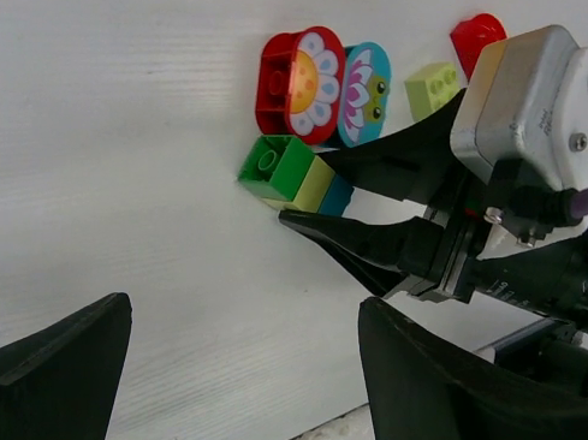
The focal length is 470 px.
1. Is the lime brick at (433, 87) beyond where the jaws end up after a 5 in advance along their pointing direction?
Yes
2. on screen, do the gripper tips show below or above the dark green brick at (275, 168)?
Below
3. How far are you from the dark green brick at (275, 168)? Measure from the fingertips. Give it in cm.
12.2 cm
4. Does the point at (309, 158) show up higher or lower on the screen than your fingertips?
Higher
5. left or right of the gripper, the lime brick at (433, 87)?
Right
